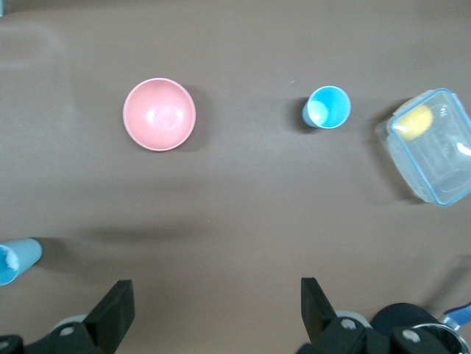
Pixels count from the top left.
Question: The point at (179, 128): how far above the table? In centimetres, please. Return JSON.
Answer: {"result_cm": 1.7}

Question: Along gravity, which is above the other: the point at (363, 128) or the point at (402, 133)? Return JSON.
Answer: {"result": "point at (402, 133)"}

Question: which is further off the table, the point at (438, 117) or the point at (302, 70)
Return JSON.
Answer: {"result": "point at (438, 117)"}

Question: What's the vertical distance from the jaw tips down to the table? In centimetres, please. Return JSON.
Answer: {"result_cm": 44.0}

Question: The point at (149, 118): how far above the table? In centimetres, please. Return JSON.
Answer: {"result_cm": 1.5}

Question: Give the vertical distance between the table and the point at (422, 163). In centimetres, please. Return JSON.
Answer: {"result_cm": 5.9}

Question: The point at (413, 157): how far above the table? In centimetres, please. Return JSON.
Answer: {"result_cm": 6.5}

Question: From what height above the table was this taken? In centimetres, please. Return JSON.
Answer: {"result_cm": 59.8}

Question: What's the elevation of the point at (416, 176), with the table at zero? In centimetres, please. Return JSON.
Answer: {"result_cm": 7.0}

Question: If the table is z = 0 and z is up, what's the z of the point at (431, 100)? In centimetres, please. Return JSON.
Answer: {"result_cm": 6.6}

